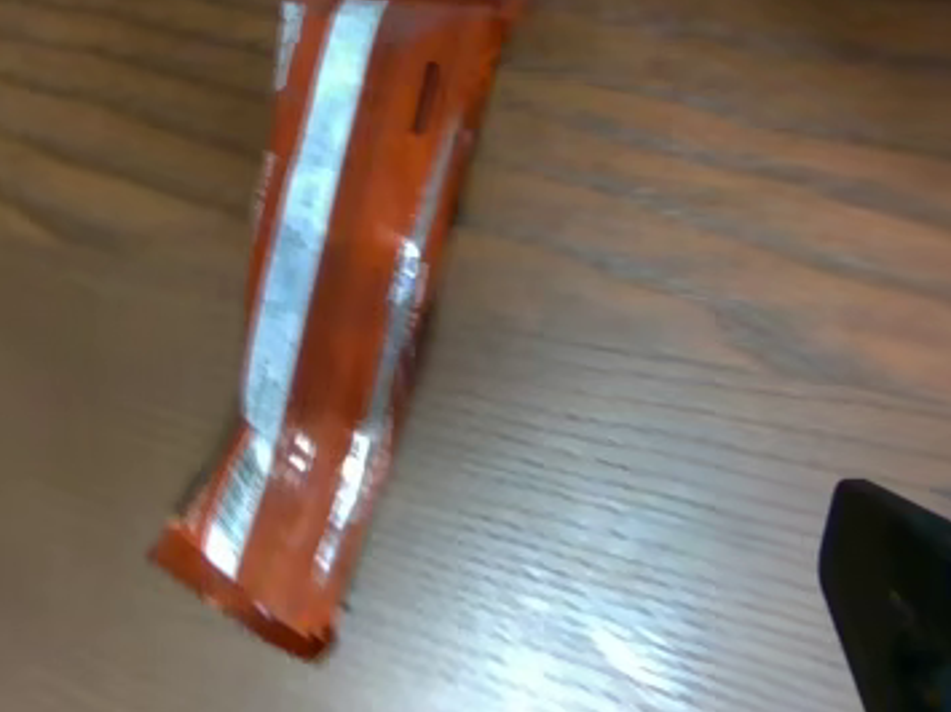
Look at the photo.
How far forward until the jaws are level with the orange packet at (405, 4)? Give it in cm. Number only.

11.0

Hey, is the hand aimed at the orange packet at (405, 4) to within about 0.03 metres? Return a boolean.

False

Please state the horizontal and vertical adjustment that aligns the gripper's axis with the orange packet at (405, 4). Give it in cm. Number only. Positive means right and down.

0.8, -4.6

